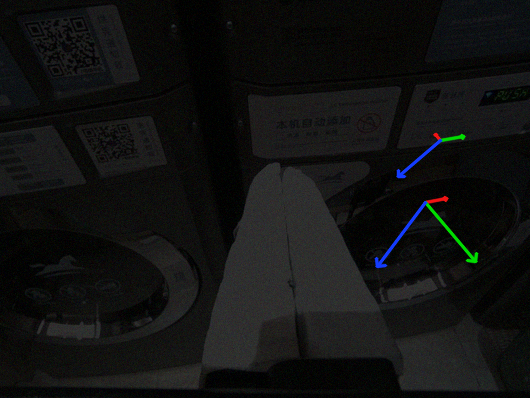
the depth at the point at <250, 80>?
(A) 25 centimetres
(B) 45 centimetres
B
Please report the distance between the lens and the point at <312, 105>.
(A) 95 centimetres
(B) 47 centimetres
B
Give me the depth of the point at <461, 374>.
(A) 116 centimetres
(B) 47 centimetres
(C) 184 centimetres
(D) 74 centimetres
A
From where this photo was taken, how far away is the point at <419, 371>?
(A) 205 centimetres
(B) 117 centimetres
B
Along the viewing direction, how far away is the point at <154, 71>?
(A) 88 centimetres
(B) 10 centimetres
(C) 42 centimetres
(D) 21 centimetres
C
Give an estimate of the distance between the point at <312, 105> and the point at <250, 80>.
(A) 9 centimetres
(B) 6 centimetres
A
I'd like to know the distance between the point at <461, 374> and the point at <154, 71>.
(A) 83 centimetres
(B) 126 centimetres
B
